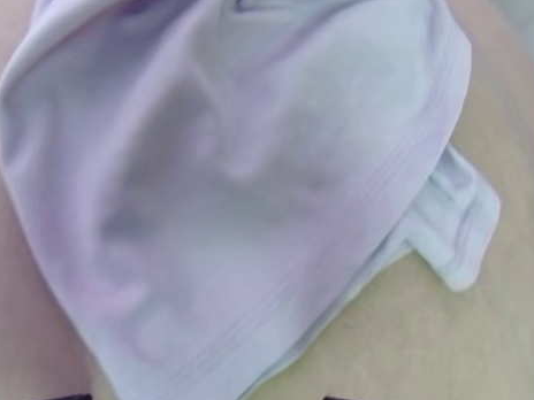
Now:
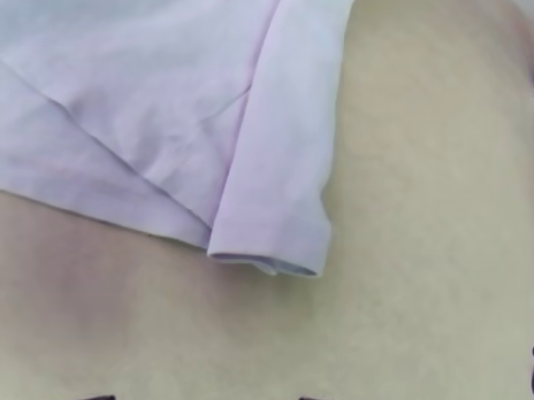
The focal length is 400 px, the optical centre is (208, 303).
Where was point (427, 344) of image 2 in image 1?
out of view
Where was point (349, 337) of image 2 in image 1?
out of view
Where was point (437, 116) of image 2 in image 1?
out of view
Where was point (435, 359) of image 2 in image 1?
out of view
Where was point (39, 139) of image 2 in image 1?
out of view
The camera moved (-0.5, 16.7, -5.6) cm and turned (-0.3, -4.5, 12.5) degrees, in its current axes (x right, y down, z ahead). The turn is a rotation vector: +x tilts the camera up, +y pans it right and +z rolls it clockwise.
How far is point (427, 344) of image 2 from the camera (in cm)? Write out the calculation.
Same point in image 1: out of view, so can't triangulate
Depth ≈ 18.0 cm
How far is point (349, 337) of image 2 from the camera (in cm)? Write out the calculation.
Same point in image 1: out of view, so can't triangulate
Depth ≈ 16.9 cm
